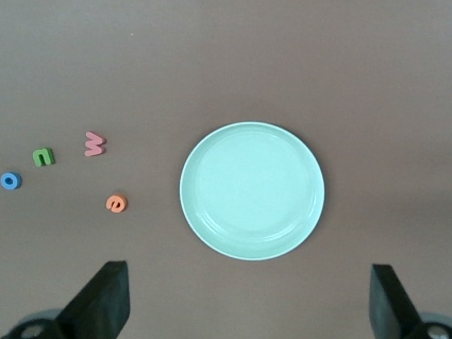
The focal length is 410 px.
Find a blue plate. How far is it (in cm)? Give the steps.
Pixel: (252, 185)
Edge pixels: (180, 191), (323, 191)
Size in the image = 323 − 180 = 143 px
Actual size ≈ 19.8 cm
Depth = focal length × actual size / size in the image = 410 × 19.8 / 143 = 56.8 cm
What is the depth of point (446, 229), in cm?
58.9
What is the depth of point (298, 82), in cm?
56.0
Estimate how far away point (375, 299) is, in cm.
14.1
